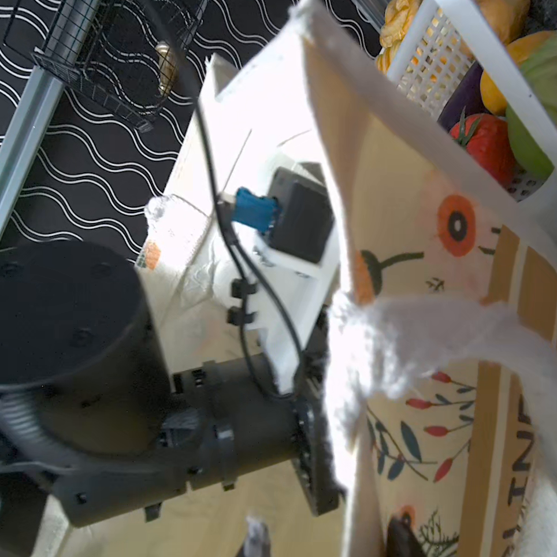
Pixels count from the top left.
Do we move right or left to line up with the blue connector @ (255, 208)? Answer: left
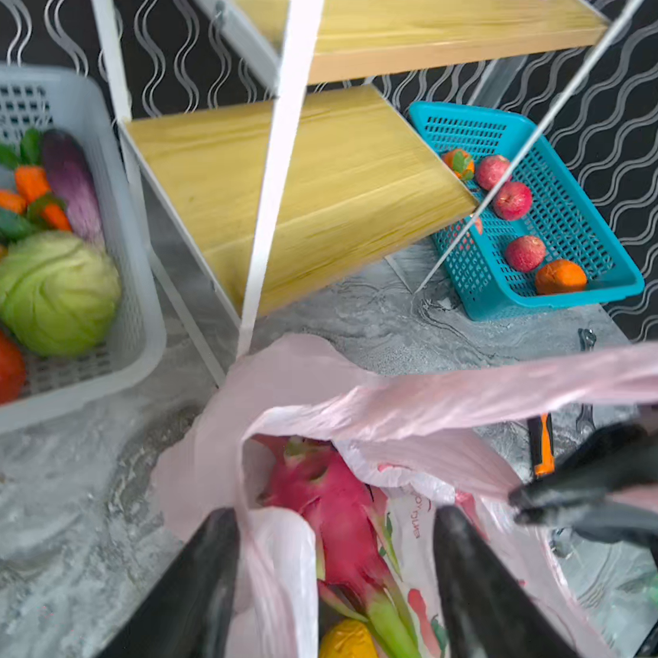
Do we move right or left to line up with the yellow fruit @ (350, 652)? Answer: right
